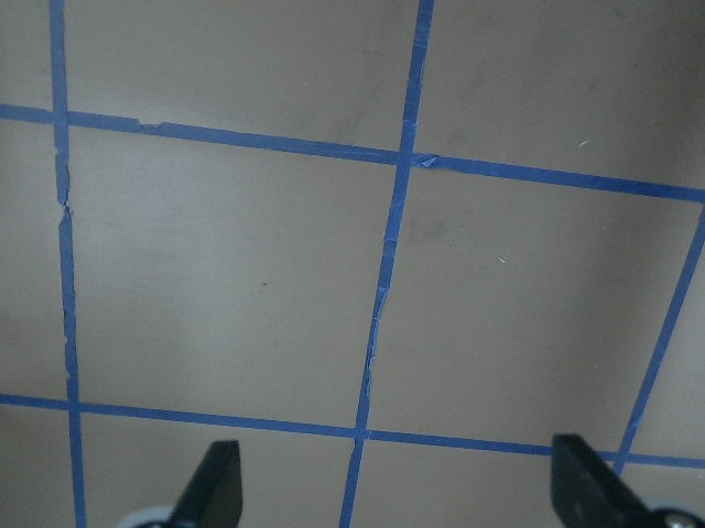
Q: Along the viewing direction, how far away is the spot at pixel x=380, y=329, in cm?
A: 41
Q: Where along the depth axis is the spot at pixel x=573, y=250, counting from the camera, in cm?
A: 39
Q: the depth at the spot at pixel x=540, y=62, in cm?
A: 35
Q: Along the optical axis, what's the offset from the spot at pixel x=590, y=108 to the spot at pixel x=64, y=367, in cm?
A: 6
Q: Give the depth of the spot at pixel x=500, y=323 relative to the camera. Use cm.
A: 41
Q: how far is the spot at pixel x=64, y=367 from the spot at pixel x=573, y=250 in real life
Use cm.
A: 42
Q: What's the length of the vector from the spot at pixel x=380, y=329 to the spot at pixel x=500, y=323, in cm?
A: 10
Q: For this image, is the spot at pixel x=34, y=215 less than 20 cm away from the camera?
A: Nope.
